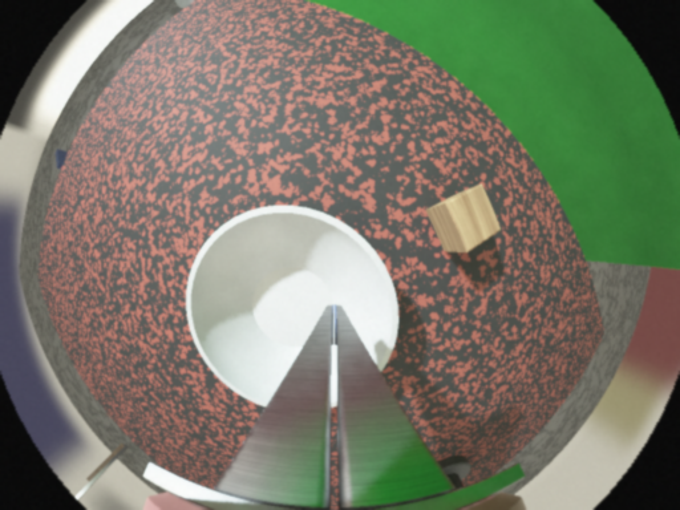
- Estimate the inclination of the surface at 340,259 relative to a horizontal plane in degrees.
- roughly 42 degrees
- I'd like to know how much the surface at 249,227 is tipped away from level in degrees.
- roughly 54 degrees
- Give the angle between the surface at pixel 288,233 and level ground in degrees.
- roughly 44 degrees
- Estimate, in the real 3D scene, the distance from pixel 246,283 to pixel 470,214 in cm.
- roughly 18.8 centimetres
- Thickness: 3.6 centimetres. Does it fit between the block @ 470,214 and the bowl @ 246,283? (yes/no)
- yes
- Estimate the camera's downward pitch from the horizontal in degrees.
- roughly 87 degrees
